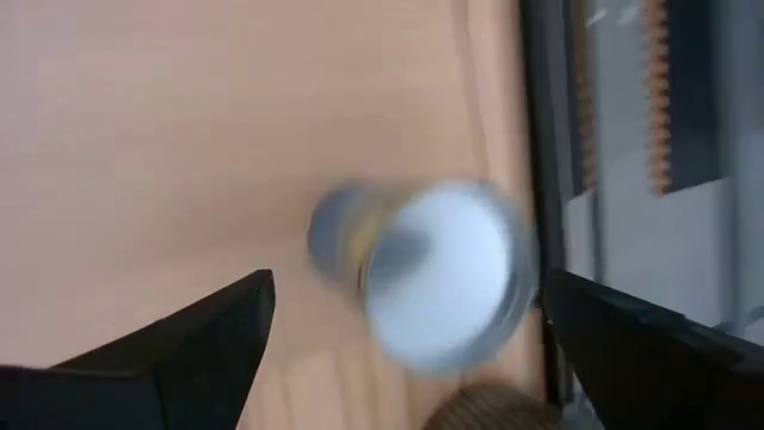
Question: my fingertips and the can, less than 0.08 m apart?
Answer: Yes.

